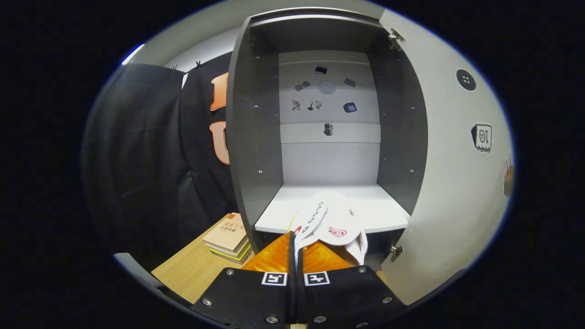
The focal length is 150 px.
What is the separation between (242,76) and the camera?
217 millimetres

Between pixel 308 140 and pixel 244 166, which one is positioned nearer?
pixel 244 166

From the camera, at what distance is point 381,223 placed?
24.6cm

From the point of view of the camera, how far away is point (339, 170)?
0.500 metres

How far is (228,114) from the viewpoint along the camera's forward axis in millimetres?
211

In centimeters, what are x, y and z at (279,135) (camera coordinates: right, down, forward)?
(-5.6, -13.2, 47.3)

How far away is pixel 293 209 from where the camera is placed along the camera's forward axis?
333mm

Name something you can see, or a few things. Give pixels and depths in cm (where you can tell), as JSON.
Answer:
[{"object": "white shoe", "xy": [332, 224]}, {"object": "books", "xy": [229, 237], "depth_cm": 46.1}]

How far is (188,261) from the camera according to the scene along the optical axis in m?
0.387

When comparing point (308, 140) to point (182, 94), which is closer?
point (308, 140)

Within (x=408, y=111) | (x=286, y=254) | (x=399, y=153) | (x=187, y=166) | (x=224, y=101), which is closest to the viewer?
(x=286, y=254)

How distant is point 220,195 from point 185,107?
782 millimetres

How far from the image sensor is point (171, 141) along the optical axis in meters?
0.731

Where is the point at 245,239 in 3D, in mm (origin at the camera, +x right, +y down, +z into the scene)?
(-190, 296, 482)

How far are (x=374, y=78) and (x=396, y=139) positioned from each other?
0.296m

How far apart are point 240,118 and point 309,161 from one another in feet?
1.030

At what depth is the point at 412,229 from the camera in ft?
0.684

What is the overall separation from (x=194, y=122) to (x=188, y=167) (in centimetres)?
35.5
